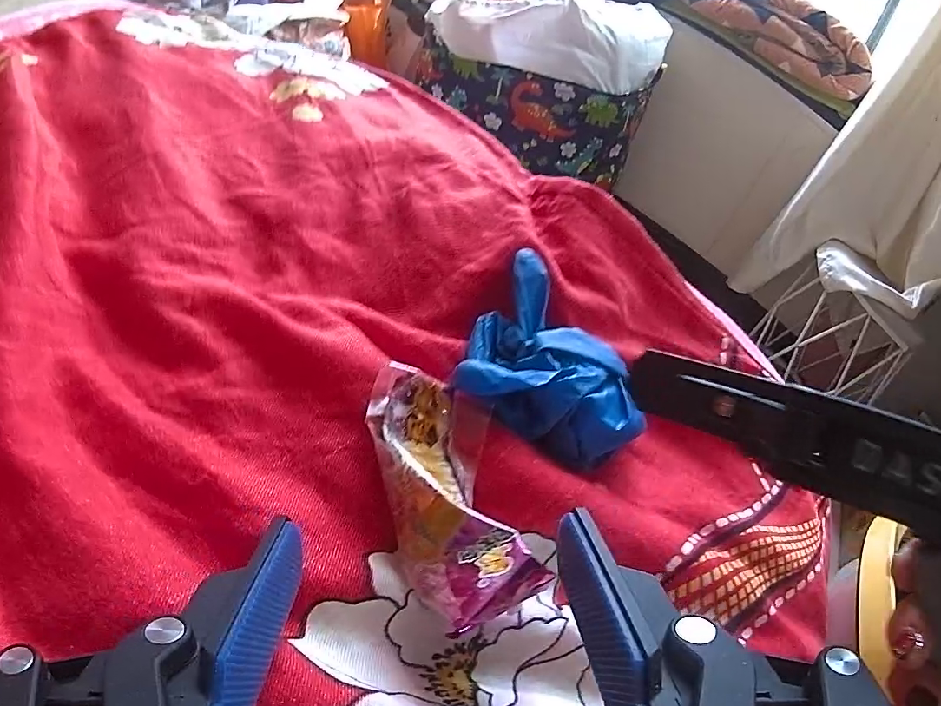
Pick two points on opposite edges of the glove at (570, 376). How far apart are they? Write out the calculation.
Actual size: about 7.5 cm
Edges: (485, 314), (644, 430)
Size in pixels = sqrt((644 - 485)^2 + (430 - 314)^2) = 197 px
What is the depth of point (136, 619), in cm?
9.4
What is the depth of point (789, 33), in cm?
82.5
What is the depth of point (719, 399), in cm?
12.7
